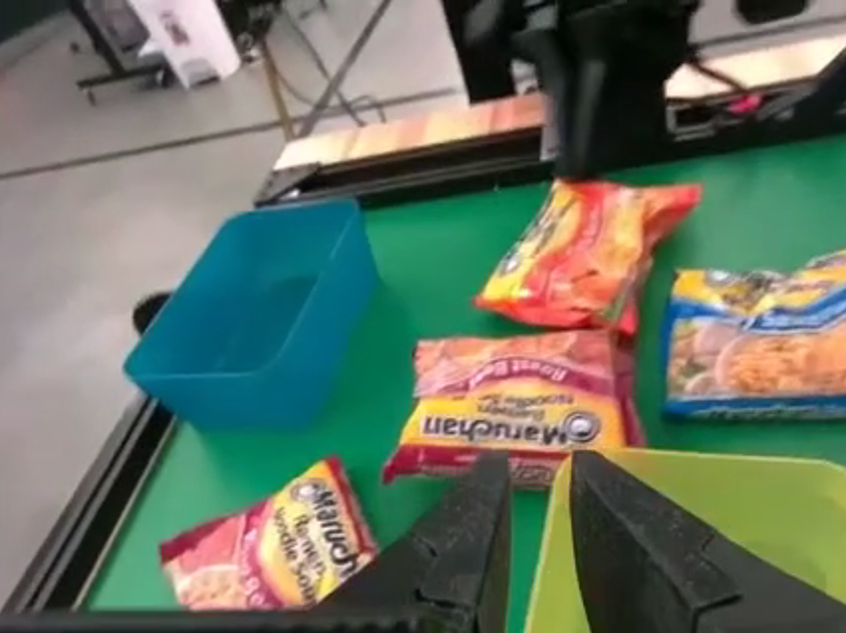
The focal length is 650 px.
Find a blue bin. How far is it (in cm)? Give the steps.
Pixel: (233, 359)
Endpoints: (194, 425), (353, 202)
Apparent span = sqrt((353 - 194)^2 + (425 - 202)^2) = 274 px
Actual span ≈ 20.4 cm
Depth = focal length * actual span / apparent span = 650 * 20.4 / 274 = 48.4 cm
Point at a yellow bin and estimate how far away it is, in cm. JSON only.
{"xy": [787, 506], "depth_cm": 28.5}
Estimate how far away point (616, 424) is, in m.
0.350
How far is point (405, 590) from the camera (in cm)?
6.2
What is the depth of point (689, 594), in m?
0.061
